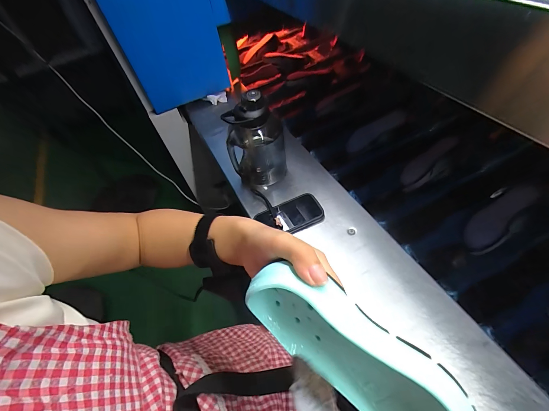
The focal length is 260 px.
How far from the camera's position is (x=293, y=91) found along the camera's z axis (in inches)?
41.36

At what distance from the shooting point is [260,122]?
55.9cm

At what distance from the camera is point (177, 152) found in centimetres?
111.4

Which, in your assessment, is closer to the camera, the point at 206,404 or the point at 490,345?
the point at 206,404

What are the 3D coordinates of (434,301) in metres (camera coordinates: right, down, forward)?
(0.285, 0.171, 0.467)

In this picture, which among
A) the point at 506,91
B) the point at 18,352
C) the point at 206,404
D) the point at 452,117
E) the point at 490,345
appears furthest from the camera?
the point at 452,117

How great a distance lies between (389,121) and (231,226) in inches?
26.02

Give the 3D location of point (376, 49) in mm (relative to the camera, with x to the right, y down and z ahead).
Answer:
(396, -610, 1020)

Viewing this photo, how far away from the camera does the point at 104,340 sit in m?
0.23

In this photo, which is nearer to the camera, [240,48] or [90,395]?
[90,395]

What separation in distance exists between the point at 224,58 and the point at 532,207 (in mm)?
1460

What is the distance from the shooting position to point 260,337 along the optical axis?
491 millimetres

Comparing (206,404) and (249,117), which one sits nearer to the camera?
(206,404)

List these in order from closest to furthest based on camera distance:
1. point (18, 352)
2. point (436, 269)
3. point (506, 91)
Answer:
1. point (18, 352)
2. point (506, 91)
3. point (436, 269)

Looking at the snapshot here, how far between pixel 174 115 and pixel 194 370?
2.894ft

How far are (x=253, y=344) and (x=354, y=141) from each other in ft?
1.99

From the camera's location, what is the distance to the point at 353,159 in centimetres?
78.6

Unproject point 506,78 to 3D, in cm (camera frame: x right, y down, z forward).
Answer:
(44.6, -24.4, 50.4)

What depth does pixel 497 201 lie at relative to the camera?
1.917 ft

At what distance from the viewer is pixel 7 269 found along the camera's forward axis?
171 mm

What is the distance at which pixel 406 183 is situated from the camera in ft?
2.21

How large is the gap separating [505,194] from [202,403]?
27.84 inches

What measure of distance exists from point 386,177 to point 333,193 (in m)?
0.18
